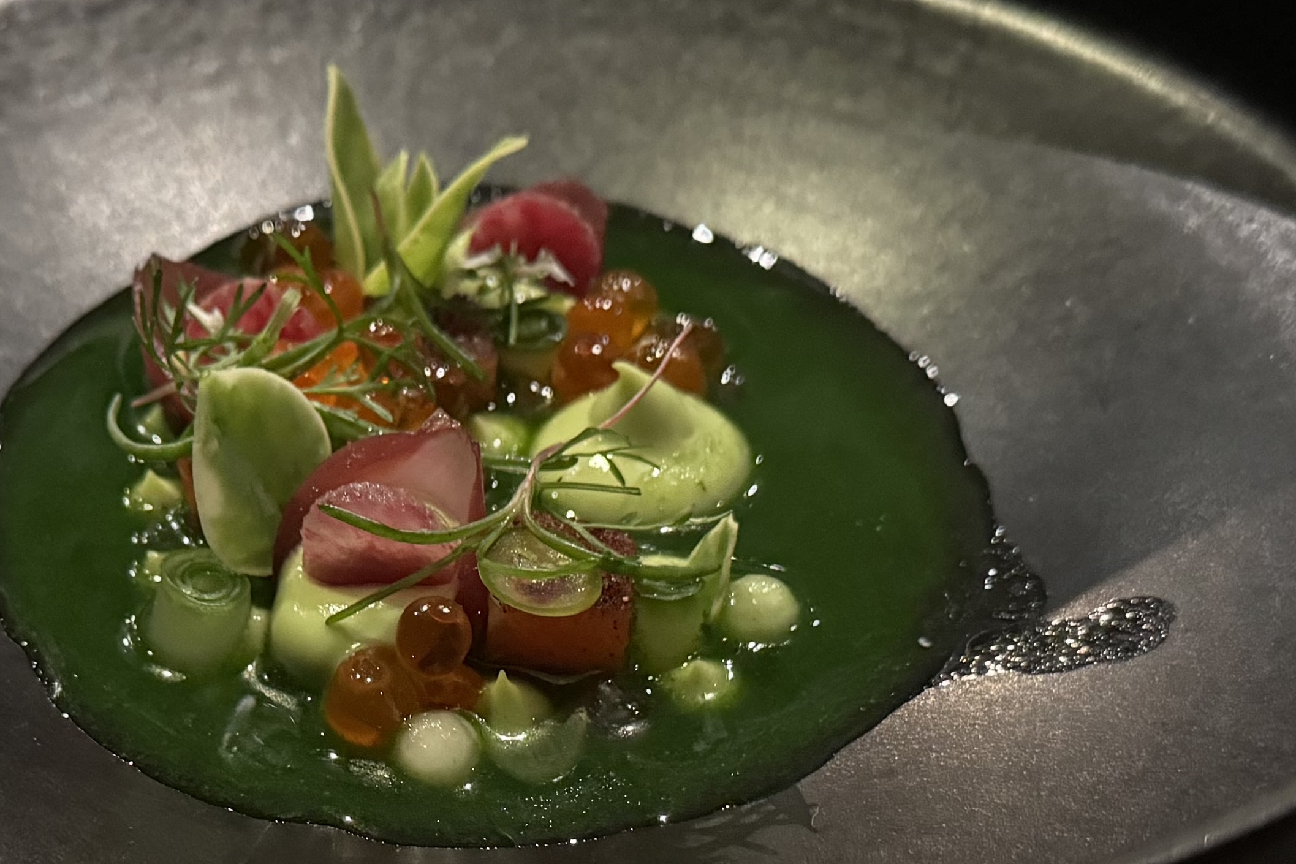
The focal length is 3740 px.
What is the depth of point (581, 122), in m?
0.377
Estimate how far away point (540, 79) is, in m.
0.380
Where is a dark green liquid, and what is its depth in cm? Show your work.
Pixel: (795, 518)
Edge pixels: (12, 627), (984, 538)
Apparent size = √((984 − 12)² + (627 − 538)²) = 976 px
True size ≈ 8.5 cm
Distance = focal length × true size / apparent size = 3740 × 8.5 / 976 = 32.6 cm
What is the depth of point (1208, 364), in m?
0.335
